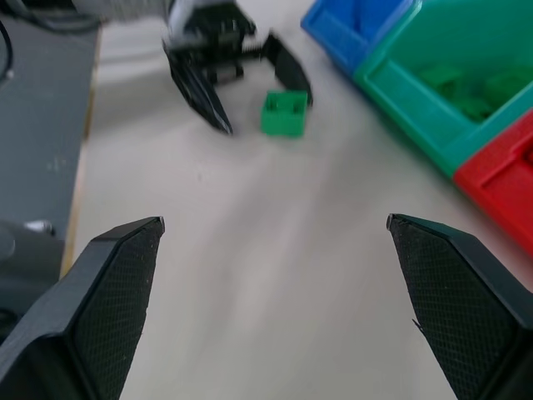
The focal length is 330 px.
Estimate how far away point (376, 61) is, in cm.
25.7
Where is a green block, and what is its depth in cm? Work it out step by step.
Position in the image: (284, 112)
Edges: (261, 112), (305, 115)
Apparent span = sqrt((305 - 261)^2 + (115 - 112)^2) = 44 px
Actual span ≈ 3.2 cm
Distance from the camera = focal length * actual span / apparent span = 330 * 3.2 / 44 = 24.0 cm
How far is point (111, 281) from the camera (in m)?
0.067
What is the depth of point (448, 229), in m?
0.081
